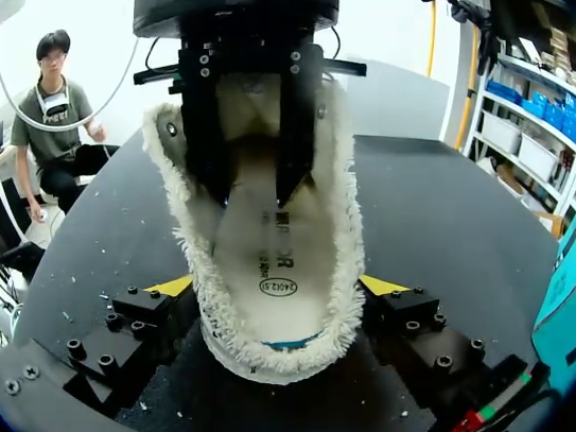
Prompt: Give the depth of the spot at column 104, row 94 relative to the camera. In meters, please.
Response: 1.021

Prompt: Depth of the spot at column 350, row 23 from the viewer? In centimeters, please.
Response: 110.8

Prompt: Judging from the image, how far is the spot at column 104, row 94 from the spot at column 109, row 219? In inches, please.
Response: 65.7

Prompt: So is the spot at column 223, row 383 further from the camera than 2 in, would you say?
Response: yes

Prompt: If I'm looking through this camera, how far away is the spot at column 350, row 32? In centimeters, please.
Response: 115.6

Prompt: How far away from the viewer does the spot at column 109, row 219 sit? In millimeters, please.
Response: 158

